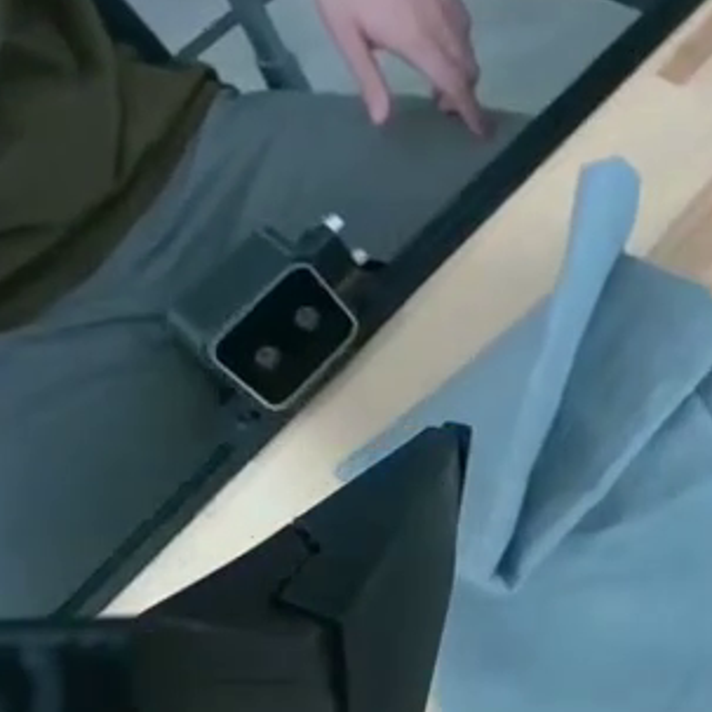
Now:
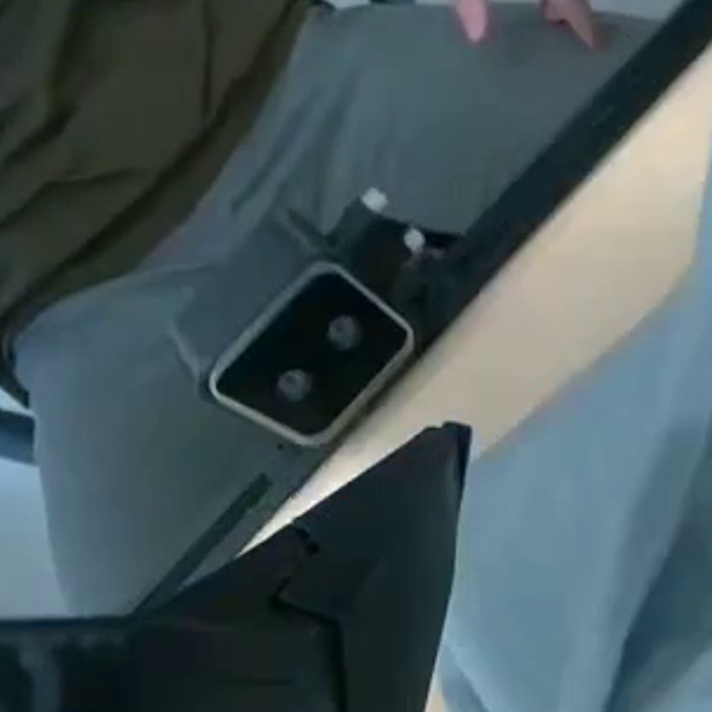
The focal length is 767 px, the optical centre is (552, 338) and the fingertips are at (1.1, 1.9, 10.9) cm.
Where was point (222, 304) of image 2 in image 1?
[219, 288]
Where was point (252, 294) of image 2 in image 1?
[244, 283]
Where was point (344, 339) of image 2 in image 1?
[307, 324]
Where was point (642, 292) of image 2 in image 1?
[525, 299]
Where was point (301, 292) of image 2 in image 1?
[280, 283]
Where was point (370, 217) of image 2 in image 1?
[330, 234]
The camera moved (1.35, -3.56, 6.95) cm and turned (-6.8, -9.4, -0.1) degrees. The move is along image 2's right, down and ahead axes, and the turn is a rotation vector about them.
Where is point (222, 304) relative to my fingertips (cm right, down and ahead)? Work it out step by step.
Same point in image 1: (219, 288)
Lens distortion: small
Without the rotation = (219, 288) rotated by (6.8, 9.4, 0.1) degrees = (356, 200)
Disparity in x = 356 − 222 = 134 px
Pixels from centre = 356 − 552 = -196 px
Depth = (focal length × move right − pixels from centre × move ahead) / disparity = (767 × 1.35 − (-196) × 6.95) / 134 = (1035.45 − (-1362.2)) / 134 = 2397.65 / 134 = 17.9 cm
Right of the camera = (x − centre x) × depth / focal length = (222 − 552) × 17.9 / 767 = -7.7 cm
Down from the camera = (y − centre y) × depth / focal length = (304 − 338) × 17.9 / 767 = -0.8 cm
From the fingertips = (right, down, depth) − fingertips = (-7.7, -0.8, 17.9) − (1.1, 1.9, 10.9) = (-8.8, -2.7, 7.0) cm
Between the fingers? no
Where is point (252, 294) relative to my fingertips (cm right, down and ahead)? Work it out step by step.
Same point in image 1: (244, 283)
Lens distortion: small
Without the rotation = (244, 283) rotated by (6.8, 9.4, 0.1) degrees = (379, 195)
Disparity in x = 379 − 252 = 127 px
Pixels from centre = 379 − 552 = -173 px
Depth = (focal length × move right − pixels from centre × move ahead) / disparity = (767 × 1.35 − (-173) × 6.95) / 127 = (1035.45 − (-1202.35)) / 127 = 2237.8 / 127 = 17.6 cm
Right of the camera = (x − centre x) × depth / focal length = (252 − 552) × 17.6 / 767 = -6.9 cm
Down from the camera = (y − centre y) × depth / focal length = (294 − 338) × 17.6 / 767 = -1.0 cm
From the fingertips = (right, down, depth) − fingertips = (-6.9, -1.0, 17.6) − (1.1, 1.9, 10.9) = (-8.0, -2.9, 6.7) cm
Between the fingers? no
